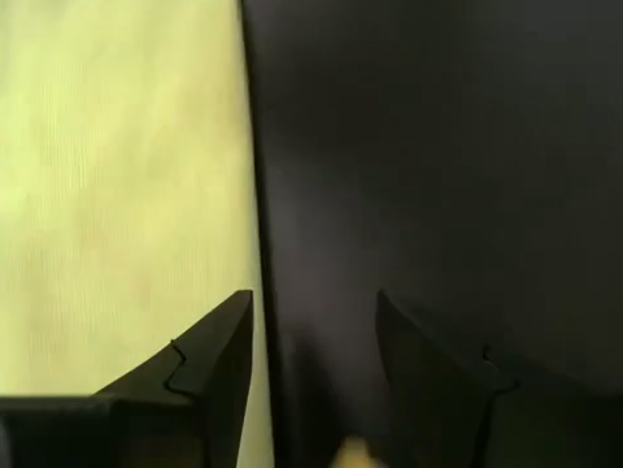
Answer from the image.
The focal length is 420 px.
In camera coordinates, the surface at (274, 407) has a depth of 0.13 m.
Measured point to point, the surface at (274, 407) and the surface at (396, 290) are 0.05 m apart.
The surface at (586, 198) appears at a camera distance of 0.13 m.
